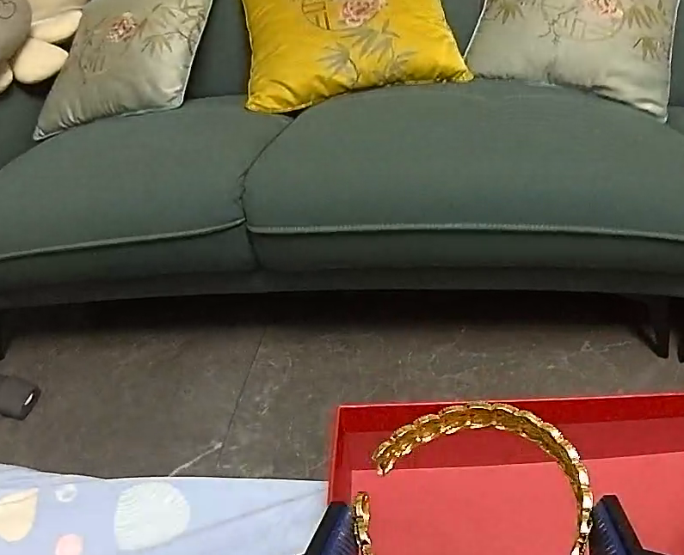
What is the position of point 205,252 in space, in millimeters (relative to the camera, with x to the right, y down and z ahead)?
(-203, -42, 775)

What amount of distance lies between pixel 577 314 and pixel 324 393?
0.520 metres

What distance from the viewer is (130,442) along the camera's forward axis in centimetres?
83.7

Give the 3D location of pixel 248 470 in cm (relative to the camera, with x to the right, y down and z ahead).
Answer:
(-15.0, 28.0, 76.0)

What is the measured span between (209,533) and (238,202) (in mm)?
560

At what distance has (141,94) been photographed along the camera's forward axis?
3.376 feet

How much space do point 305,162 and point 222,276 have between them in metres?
0.217

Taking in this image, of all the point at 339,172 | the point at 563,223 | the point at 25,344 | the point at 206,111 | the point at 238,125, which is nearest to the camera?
the point at 563,223

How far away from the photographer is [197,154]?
815 mm

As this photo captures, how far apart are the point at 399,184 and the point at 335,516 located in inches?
24.63

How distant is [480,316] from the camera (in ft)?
3.295

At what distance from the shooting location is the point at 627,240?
0.654 meters

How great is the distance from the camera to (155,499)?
0.875 feet

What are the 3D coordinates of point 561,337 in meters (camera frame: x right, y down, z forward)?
(0.406, 0.106, 0.929)

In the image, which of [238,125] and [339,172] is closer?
[339,172]

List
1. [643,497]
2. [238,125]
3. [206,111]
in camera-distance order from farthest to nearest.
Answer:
[206,111] → [238,125] → [643,497]

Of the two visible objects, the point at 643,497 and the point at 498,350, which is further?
the point at 498,350

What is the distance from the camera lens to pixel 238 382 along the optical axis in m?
0.928

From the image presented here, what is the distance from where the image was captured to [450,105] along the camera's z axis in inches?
33.32

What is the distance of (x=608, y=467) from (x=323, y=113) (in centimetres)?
76.7

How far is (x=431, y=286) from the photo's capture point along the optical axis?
2.546ft

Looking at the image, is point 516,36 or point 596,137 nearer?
point 596,137

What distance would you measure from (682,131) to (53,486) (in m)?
1.025
